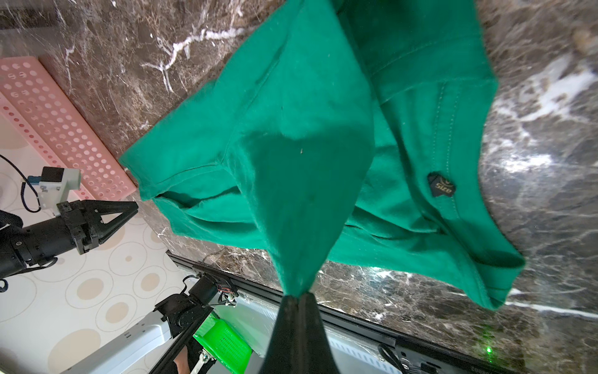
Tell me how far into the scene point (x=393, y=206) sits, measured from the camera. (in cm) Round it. 16 centimeters.
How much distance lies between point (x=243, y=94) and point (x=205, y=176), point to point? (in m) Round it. Estimated: 0.17 meters.
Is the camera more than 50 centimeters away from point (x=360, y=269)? Nope.
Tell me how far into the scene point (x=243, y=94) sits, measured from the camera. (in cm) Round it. Depth: 19 centimeters.
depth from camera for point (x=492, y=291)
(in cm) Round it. About 16 centimeters.
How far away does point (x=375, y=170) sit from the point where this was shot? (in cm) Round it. I'd estimate 16 centimeters.
